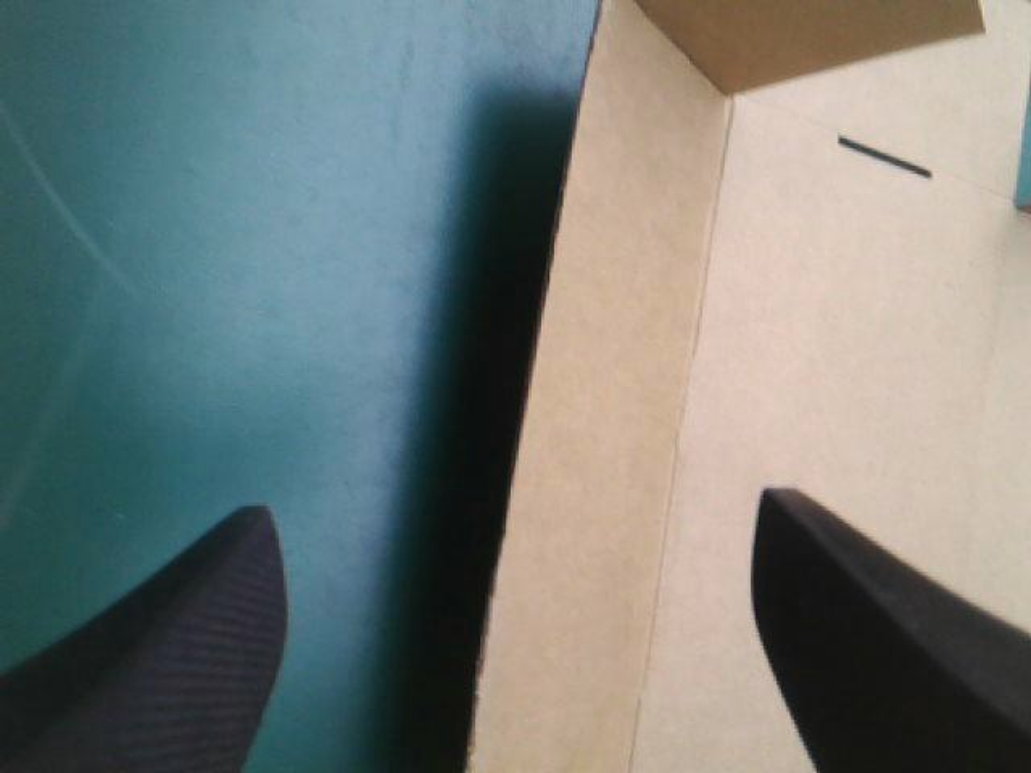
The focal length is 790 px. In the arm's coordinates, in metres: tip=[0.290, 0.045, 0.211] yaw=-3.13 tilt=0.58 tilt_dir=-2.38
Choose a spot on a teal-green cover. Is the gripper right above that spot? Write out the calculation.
Teal-green cover: at (277, 208)
Going straight down, the gripper lands at: (318, 462)
Error right in the picture: about -0.010 m
Error up in the picture: about 0.079 m
Picture right, in the arm's axes = (cos(yaw), sin(yaw)) = (cos(-3.13), sin(-3.13)) = (-1.000, -0.012)
Picture up, in the arm's axes = (-sin(yaw), cos(yaw)) = (0.012, -1.000)
Move = error right * picture right + error up * picture up = -0.010 * (-1.000, -0.012) + 0.079 * (0.012, -1.000) = (0.011, -0.079) m
Goal = tip + move = (0.290, 0.045) + (0.011, -0.079) = (0.301, -0.034) m
Length of the move = sqrt(0.011^2 + (-0.079)^2) = 0.080 m
Lined up (within 0.02 m)? 0.080 >= 0.02, so no
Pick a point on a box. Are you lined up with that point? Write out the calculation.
Box: at (785, 305)
Going straight down, the gripper lands at: (318, 462)
Error right in the picture: about 0.193 m
Error up in the picture: about 0.049 m
Picture right, in the arm's axes = (cos(yaw), sin(yaw)) = (cos(-3.13), sin(-3.13)) = (-1.000, -0.012)
Picture up, in the arm's axes = (-sin(yaw), cos(yaw)) = (0.012, -1.000)
Move = error right * picture right + error up * picture up = 0.193 * (-1.000, -0.012) + 0.049 * (0.012, -1.000) = (-0.192, -0.051) m
Goal = tip + move = (0.290, 0.045) + (-0.192, -0.051) = (0.098, -0.006) m
Length of the move = sqrt((-0.192)^2 + (-0.051)^2) = 0.199 m
Lined up (within 0.02 m)? 0.199 >= 0.02, so no
